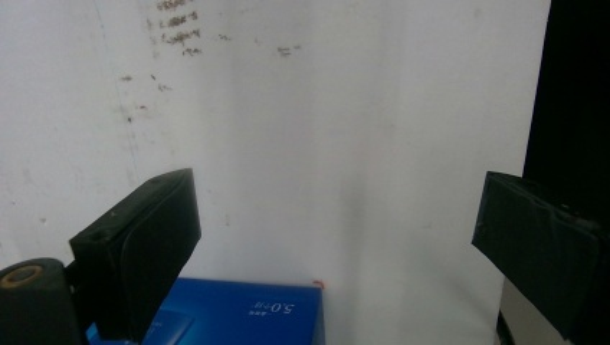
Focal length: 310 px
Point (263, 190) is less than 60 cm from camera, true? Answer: yes
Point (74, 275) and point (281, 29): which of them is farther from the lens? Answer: point (281, 29)
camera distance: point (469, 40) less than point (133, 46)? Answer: yes
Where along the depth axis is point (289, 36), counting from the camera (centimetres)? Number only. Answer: 21.2
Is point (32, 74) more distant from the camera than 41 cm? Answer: no
